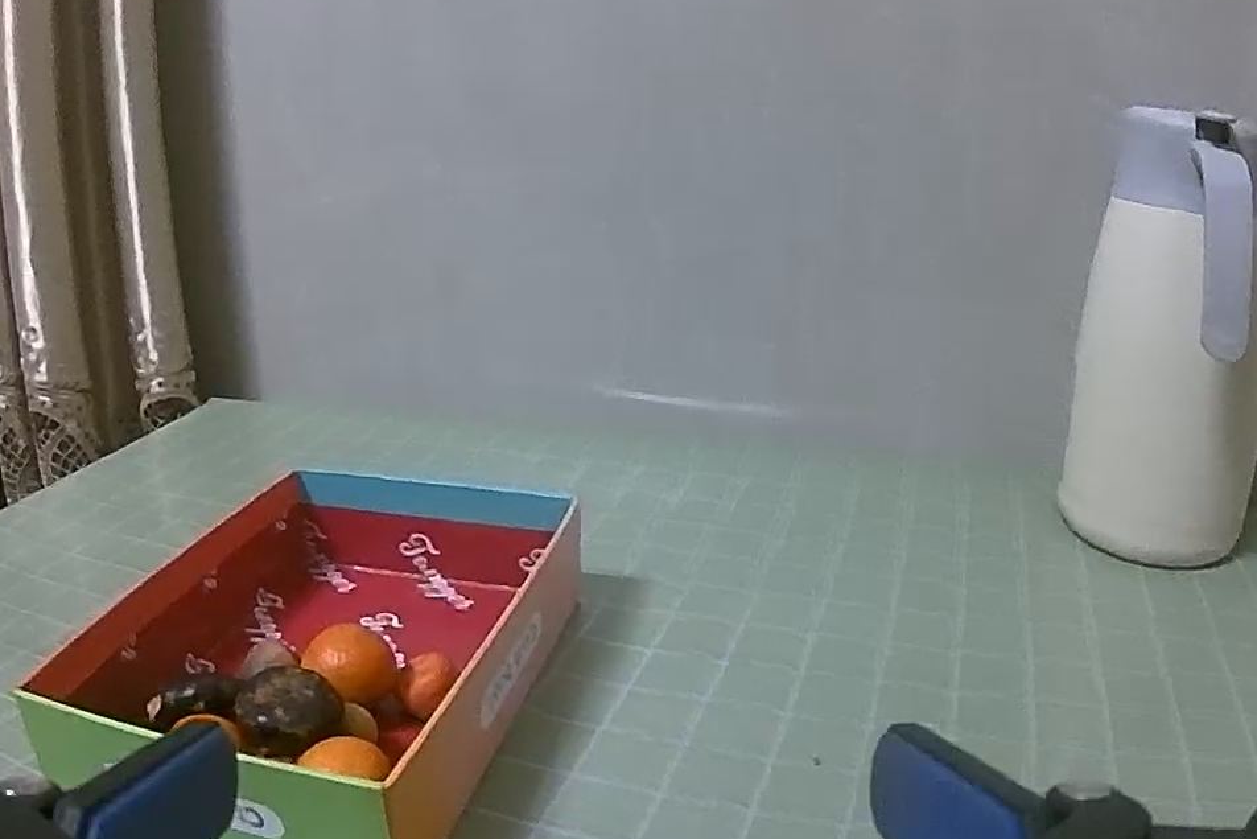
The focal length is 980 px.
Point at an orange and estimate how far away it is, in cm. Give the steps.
Position in the image: (342, 653)
Edges: (319, 633), (390, 692)
Span in the image = √((390 − 319)² + (692 − 633)²) = 92 px
Real span ≈ 3.9 cm
Distance from the camera = focal length × real span / span in the image = 980 × 3.9 / 92 = 41.5 cm
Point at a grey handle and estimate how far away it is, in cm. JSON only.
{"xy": [1229, 194], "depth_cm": 39.4}
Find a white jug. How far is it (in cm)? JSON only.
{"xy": [1171, 361], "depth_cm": 46.2}
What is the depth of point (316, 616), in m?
0.501
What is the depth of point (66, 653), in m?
0.364
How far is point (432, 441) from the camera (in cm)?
74.8
